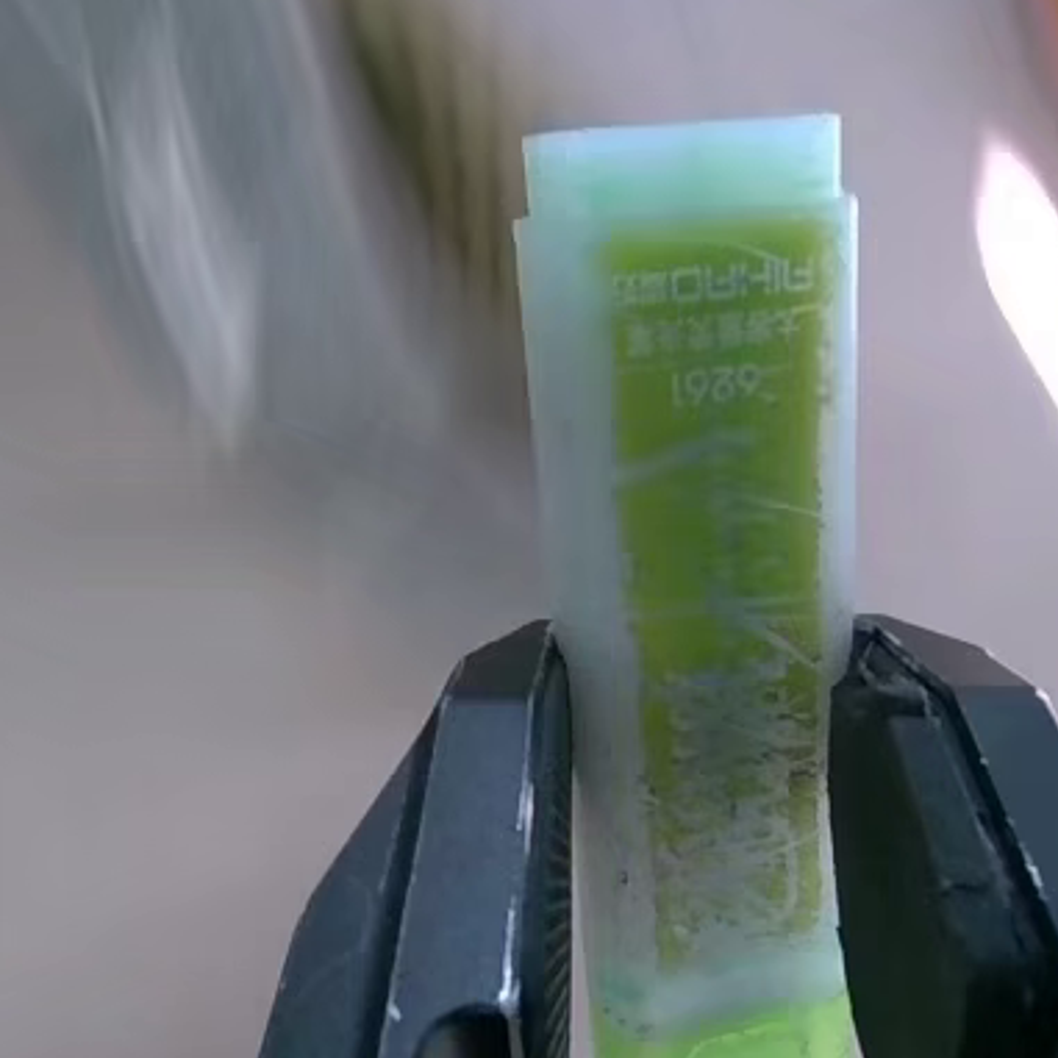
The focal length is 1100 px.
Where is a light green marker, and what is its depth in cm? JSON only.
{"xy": [687, 267], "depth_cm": 8.2}
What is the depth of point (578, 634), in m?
0.093
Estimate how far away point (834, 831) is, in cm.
9.2
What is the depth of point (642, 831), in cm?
9.5
